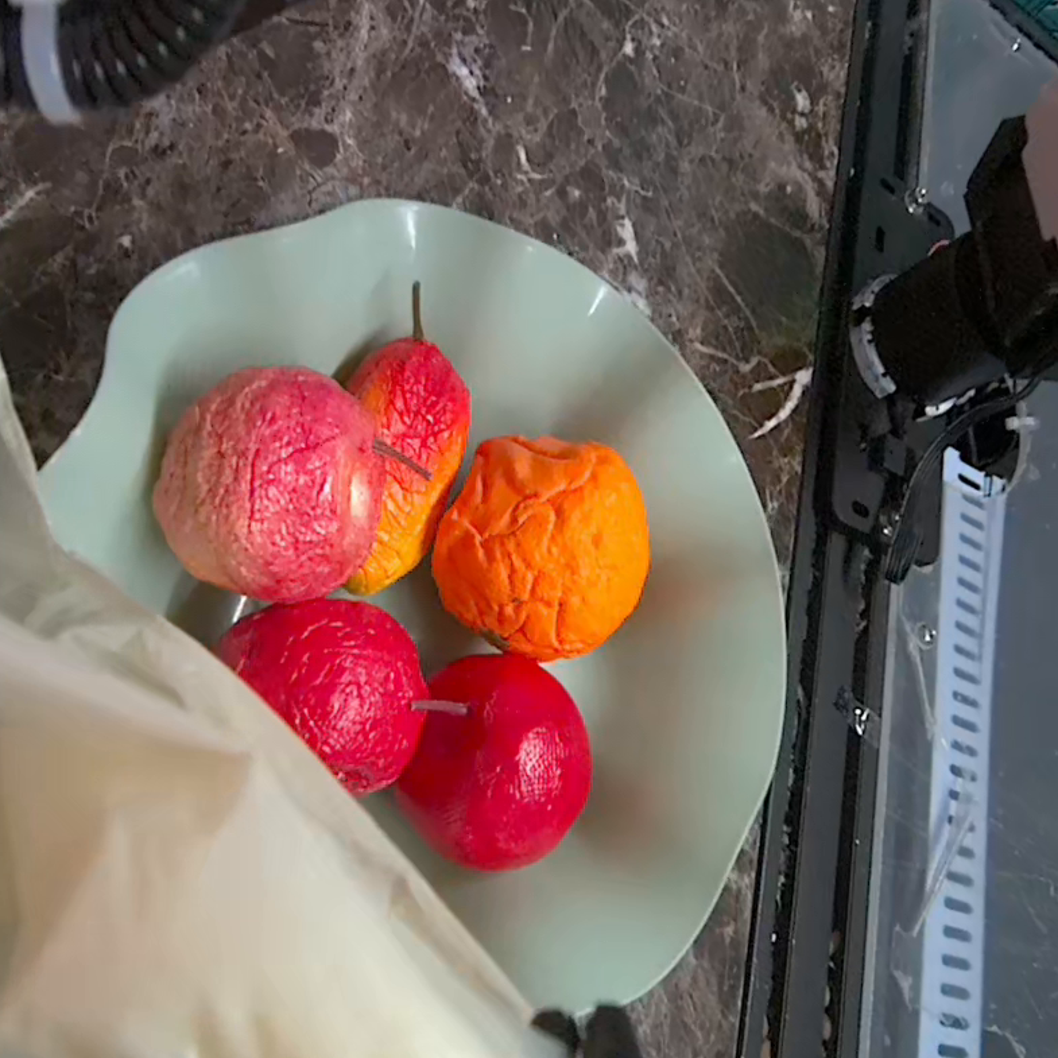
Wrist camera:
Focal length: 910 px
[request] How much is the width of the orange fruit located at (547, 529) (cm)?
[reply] That'd be about 7 cm.
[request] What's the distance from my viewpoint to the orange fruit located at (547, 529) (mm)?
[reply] It's roughly 268 mm from the lens.
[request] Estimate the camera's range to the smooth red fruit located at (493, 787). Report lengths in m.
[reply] Roughly 0.25 m from the viewpoint.
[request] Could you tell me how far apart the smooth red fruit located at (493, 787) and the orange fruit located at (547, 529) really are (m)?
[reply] Approximately 0.07 m.
